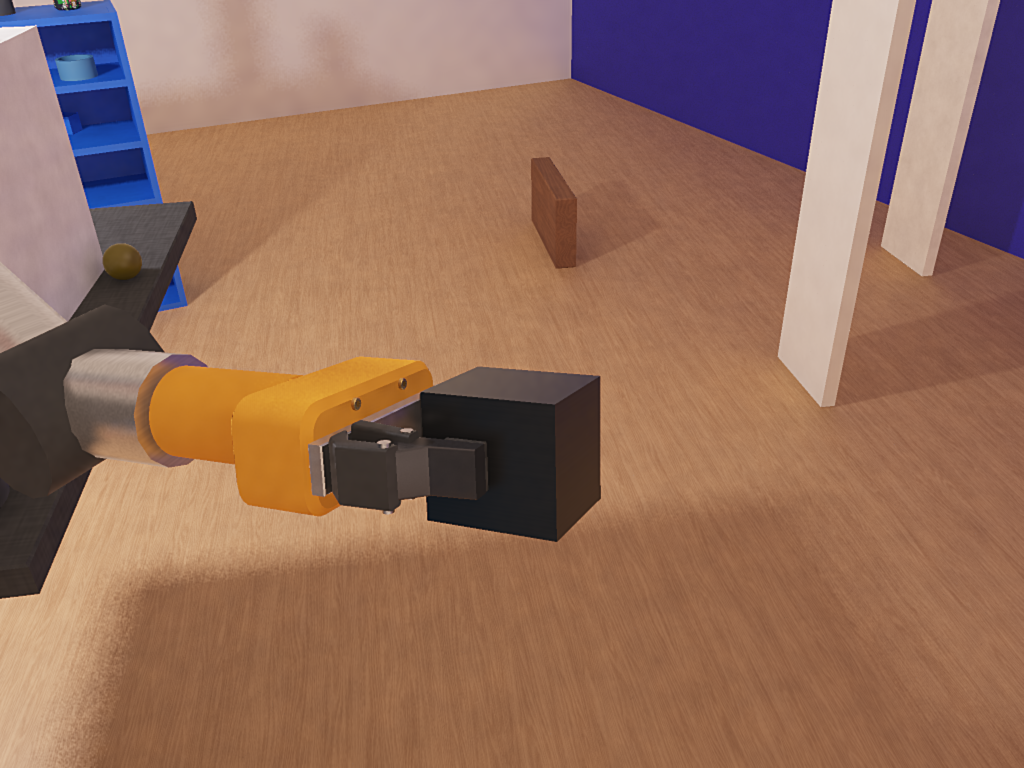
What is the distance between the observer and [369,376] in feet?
1.157

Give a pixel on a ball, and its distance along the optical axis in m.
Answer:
(122, 261), 1.008 m

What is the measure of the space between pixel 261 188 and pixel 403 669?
255.6 cm

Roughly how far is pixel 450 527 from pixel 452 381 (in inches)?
55.75

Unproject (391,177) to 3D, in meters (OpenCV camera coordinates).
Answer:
(-0.493, -0.844, 3.572)

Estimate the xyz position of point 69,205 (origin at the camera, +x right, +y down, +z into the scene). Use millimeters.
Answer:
(-493, -199, 974)

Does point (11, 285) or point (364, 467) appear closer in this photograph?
point (364, 467)

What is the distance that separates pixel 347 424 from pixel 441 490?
0.050m

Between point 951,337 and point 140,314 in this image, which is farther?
point 951,337

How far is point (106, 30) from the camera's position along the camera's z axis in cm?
239.3

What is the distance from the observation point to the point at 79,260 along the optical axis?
989mm

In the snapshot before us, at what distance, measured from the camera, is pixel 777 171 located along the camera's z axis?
3522 mm

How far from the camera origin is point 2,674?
142.8 cm

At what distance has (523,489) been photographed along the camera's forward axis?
304 mm

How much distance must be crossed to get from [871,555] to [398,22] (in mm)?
3802

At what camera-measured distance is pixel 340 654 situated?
1447 mm

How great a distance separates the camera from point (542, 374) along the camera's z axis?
13.21 inches

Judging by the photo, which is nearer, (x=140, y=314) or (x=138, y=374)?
(x=138, y=374)
